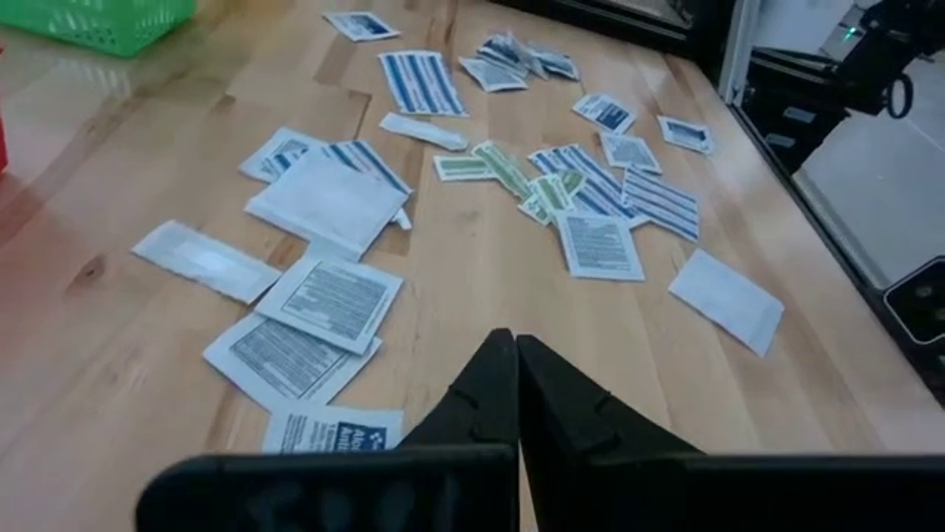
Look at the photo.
### Which is closest to the pincers, the striped packet located at [424, 93] or the plain white packet located at [179, 249]?
(A) the striped packet (B) the plain white packet
B

